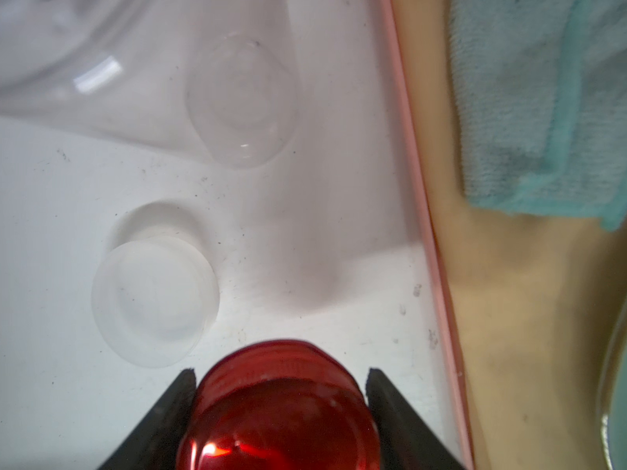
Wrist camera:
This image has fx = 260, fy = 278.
Input: If you want to line up with the blue cloth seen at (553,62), is it a left or a right move?
Output: right
Input: Give me the range from the camera to the blue cloth.
Output: 92 mm
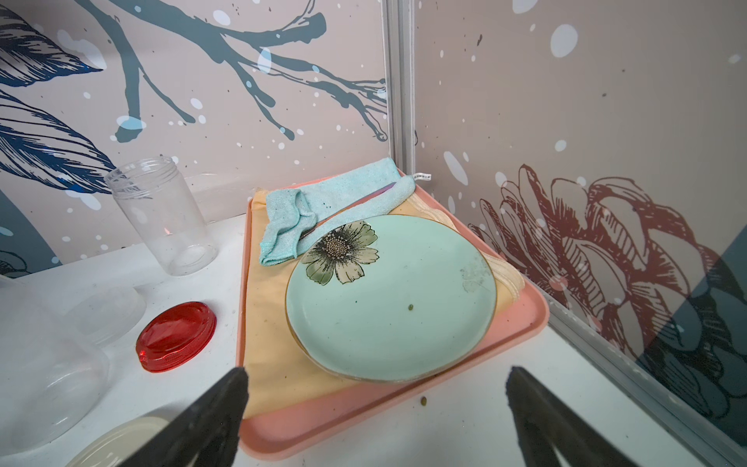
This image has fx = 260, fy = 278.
Input: If you want to line up with the blue cloth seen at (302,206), is it a left or a right move?
Output: left
Input: Give me the range from the camera to the glazed mint plate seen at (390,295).
Output: 257 mm
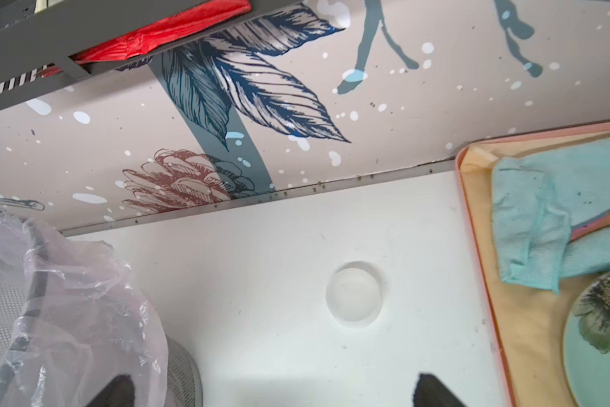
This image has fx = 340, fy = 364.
Input: If you want to line up with the teal cloth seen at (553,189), is it a left or a right move?
Output: right
Input: Give me the range from the camera to the teal cloth.
Output: 392 mm
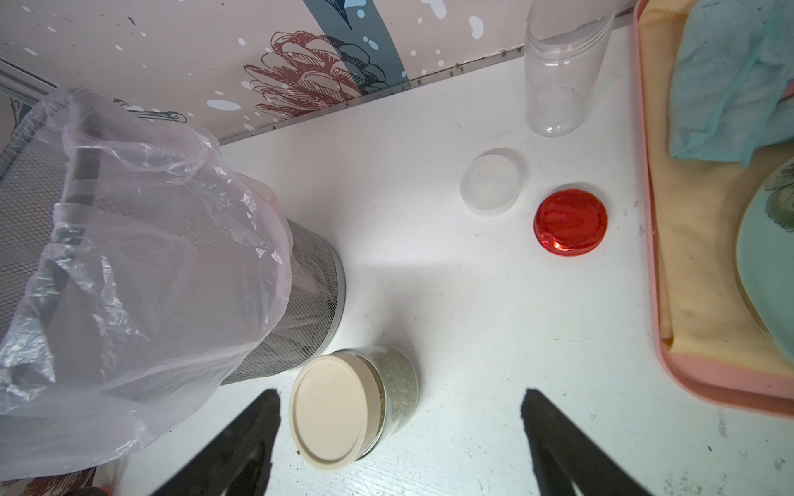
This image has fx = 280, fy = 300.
Input: If you want to line up with the beige lid seen at (335,401), is it a left or a right move?
Output: left
Input: Give me the range from the camera to the pink tray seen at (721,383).
Output: 216 mm
